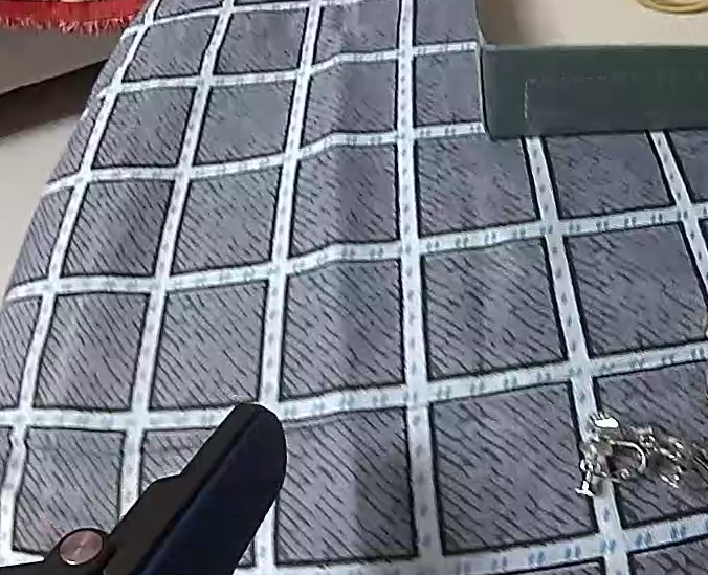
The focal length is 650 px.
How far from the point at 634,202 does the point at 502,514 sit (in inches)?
3.72

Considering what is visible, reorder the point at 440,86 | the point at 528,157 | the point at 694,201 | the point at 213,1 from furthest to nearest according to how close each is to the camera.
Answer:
the point at 213,1 → the point at 440,86 → the point at 528,157 → the point at 694,201

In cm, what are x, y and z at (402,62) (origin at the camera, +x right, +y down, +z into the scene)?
(1.5, -7.9, 22.0)

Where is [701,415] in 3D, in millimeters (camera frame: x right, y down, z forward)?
(78, 32, 132)

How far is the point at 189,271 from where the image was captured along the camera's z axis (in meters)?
0.191

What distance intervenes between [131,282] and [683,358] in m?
0.158

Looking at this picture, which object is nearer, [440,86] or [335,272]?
[335,272]

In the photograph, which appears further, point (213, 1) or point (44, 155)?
point (44, 155)

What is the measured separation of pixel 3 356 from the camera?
0.185 meters

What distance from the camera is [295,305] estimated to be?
0.175 m

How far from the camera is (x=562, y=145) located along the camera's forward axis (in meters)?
0.184

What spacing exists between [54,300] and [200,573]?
0.433 feet

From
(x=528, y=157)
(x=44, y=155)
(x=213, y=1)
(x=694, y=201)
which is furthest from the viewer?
(x=44, y=155)

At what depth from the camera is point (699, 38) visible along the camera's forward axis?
0.194 meters

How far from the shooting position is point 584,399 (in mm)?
142

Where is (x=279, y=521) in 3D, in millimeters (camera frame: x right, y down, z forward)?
(-20, 54, 145)

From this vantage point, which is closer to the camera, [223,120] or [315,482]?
[315,482]

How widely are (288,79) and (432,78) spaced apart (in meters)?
0.054

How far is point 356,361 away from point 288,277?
35mm

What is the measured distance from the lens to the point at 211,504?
9.3 centimetres

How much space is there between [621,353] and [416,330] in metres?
0.051

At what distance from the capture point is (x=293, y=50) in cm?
23.6

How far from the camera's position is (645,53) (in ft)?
0.503
